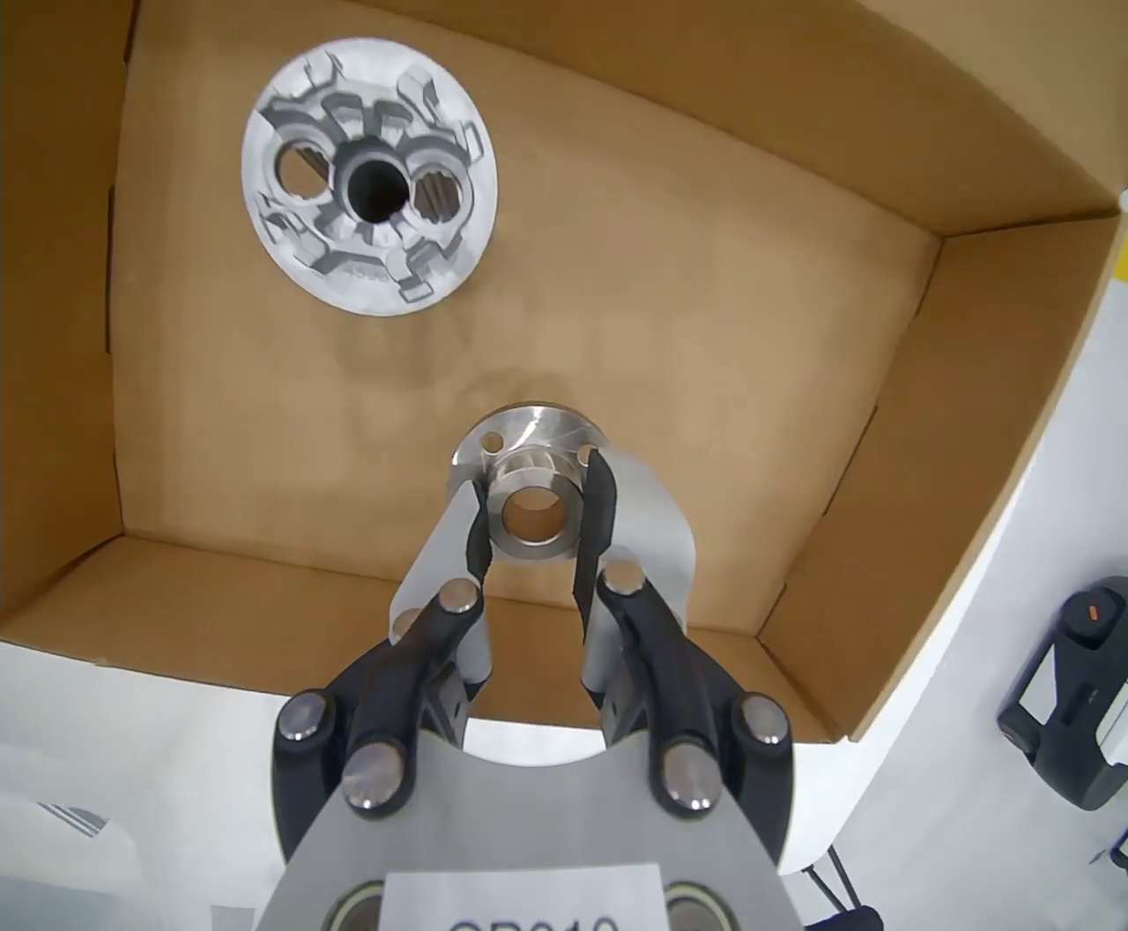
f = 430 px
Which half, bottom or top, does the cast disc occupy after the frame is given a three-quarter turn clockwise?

bottom

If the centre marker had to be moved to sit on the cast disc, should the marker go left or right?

left

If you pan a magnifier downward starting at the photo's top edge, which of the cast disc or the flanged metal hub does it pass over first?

the cast disc

